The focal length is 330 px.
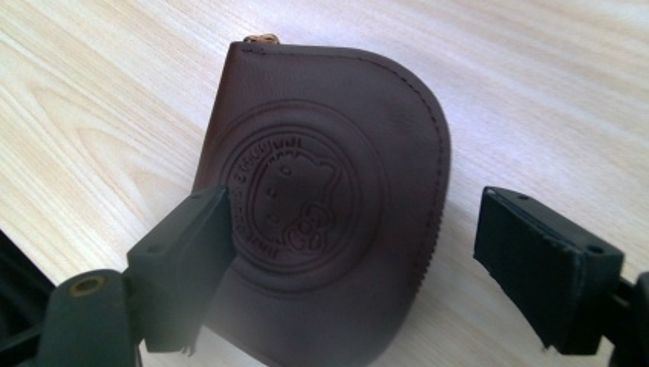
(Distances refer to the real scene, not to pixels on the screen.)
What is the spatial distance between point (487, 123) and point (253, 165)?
3.42 inches

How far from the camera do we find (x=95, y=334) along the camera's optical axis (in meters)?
0.051

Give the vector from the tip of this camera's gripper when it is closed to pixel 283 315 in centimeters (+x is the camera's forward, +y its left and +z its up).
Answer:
(0.0, 2.2, -3.9)

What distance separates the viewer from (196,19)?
0.503 ft

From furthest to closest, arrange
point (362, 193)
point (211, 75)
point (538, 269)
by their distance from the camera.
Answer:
point (211, 75), point (362, 193), point (538, 269)

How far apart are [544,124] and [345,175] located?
7.6cm

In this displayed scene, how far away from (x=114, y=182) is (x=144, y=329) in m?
0.118

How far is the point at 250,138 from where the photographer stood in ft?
0.369

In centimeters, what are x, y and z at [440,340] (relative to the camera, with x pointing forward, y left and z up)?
(12.3, -4.3, -5.9)

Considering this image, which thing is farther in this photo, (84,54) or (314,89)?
(84,54)

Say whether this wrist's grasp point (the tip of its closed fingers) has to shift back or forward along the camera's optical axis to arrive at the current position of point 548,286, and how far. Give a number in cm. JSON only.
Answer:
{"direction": "back", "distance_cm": 4.3}

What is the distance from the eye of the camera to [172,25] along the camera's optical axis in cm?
15.7

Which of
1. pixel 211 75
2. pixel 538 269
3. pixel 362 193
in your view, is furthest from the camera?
pixel 211 75

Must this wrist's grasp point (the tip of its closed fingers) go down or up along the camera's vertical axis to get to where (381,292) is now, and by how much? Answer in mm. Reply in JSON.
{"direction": "down", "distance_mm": 29}

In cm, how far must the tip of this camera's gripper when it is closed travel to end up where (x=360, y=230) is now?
1.1

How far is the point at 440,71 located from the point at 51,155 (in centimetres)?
19.3

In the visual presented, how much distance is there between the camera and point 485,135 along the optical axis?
0.123 metres

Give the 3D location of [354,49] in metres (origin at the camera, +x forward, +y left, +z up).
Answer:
(0.105, -0.010, 0.042)

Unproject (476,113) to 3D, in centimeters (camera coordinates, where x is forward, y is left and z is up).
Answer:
(12.4, -5.7, 2.6)

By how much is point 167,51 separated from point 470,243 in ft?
0.517

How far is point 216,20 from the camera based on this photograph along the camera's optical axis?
0.151 metres

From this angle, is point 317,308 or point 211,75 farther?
point 211,75

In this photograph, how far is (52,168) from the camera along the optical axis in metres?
0.171

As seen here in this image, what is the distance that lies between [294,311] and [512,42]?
0.409 feet

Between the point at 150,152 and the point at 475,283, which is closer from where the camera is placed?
the point at 475,283

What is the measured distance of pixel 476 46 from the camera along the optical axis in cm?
12.5

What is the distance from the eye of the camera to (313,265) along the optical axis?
11.0 cm
